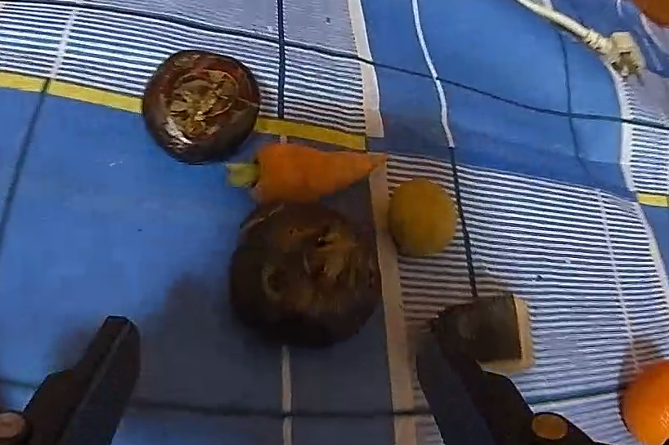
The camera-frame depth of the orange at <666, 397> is 14.5 centimeters.
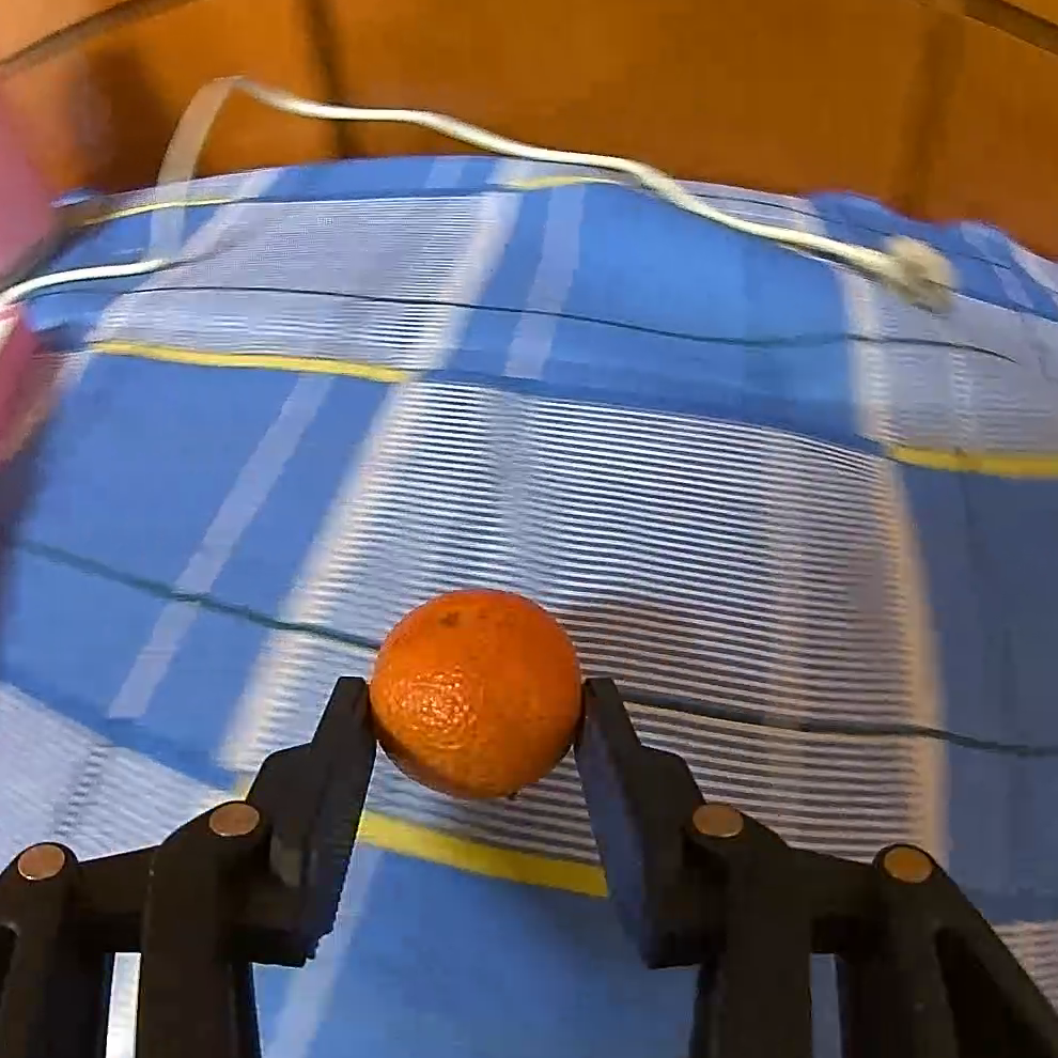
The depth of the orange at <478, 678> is 10.6 centimeters.
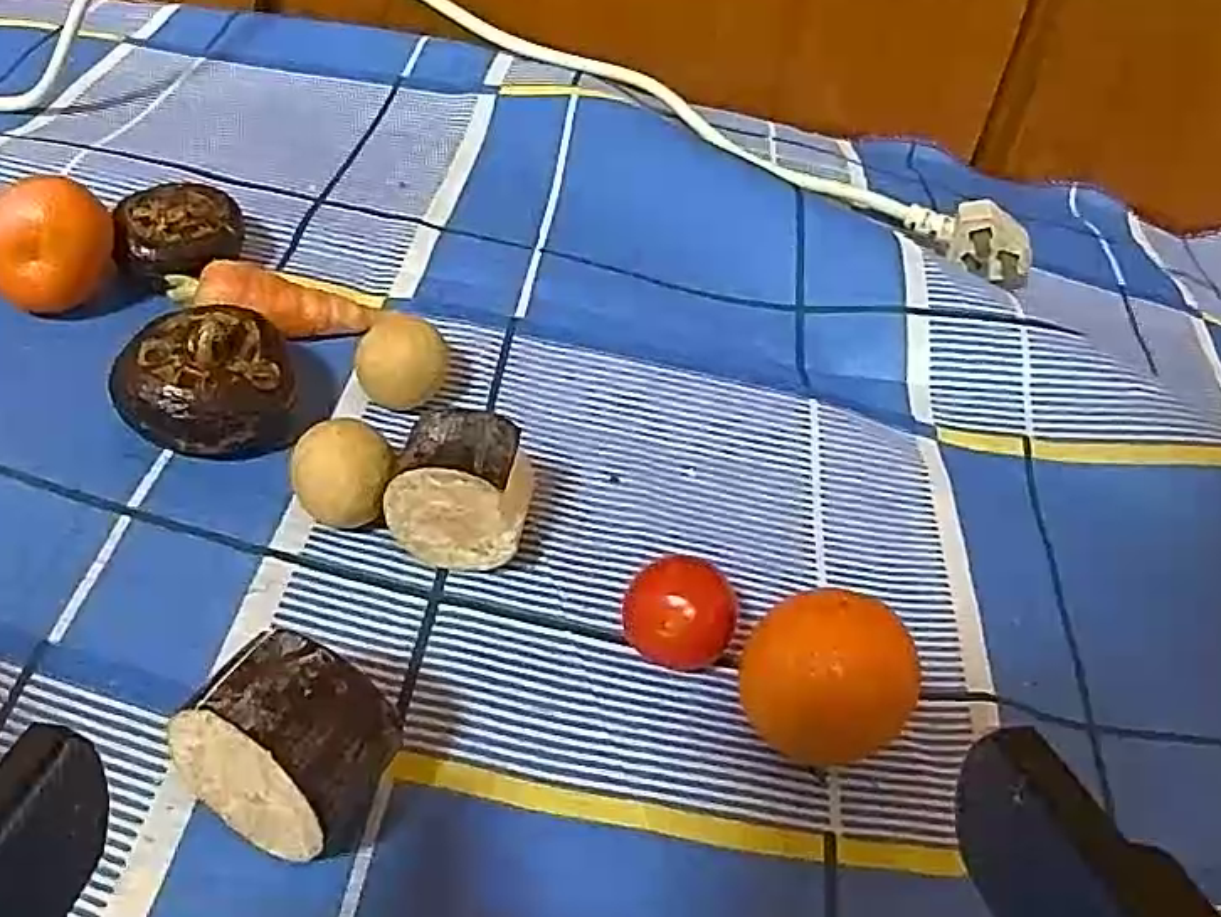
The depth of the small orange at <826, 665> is 19.9 centimeters.
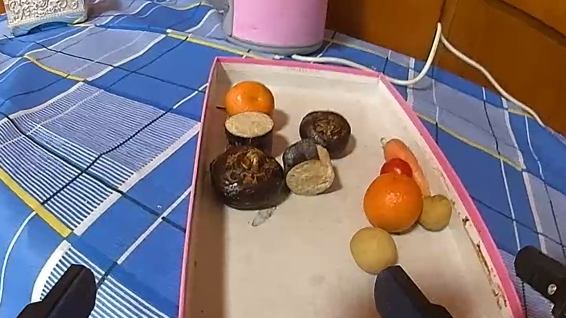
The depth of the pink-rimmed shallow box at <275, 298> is 17.0 centimeters.
